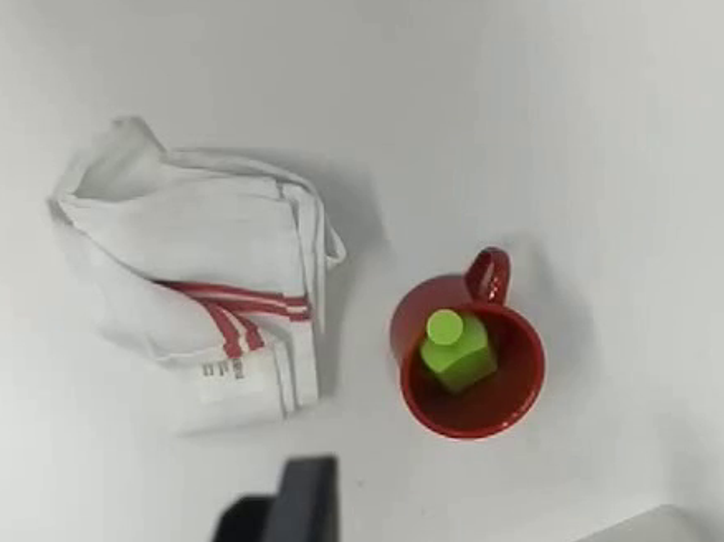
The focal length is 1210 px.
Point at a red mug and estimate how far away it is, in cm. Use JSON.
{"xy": [468, 415], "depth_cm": 82.3}
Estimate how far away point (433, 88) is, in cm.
74.5
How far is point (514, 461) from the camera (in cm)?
91.8
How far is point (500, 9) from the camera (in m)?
0.718
